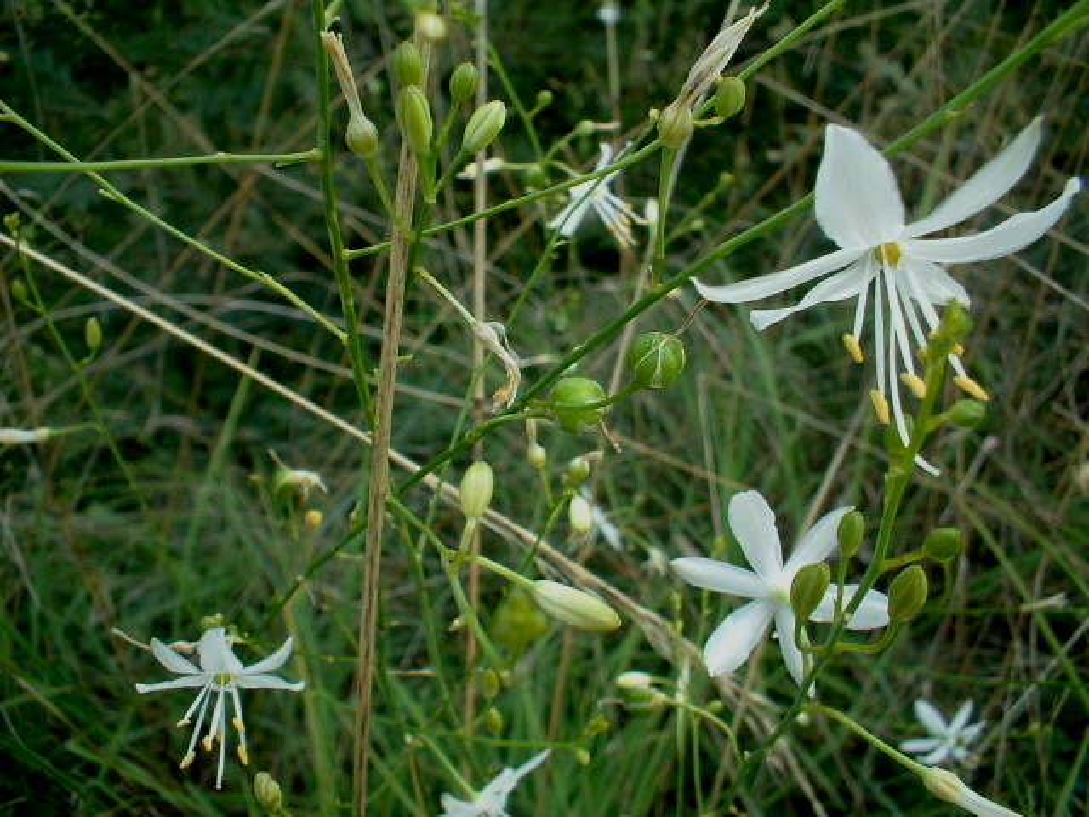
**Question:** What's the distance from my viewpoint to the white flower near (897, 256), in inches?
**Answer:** 6 in.

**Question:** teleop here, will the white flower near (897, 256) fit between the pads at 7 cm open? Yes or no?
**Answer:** Yes.

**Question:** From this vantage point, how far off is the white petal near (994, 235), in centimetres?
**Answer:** 15 cm.

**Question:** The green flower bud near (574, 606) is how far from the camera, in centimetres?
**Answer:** 15 cm.

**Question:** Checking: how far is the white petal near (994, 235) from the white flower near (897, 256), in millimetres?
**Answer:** 10 mm.

